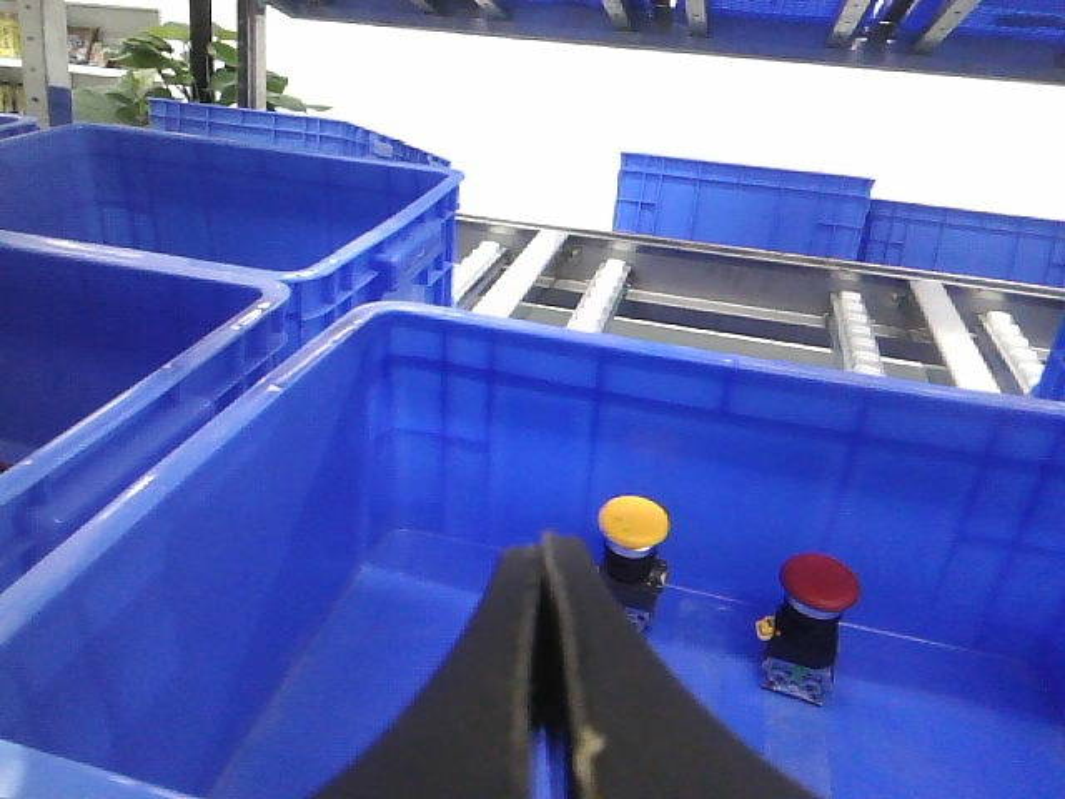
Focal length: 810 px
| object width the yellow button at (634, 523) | 3.5 centimeters |
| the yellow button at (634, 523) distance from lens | 42.0 centimeters |
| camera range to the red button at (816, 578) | 39.6 centimeters |
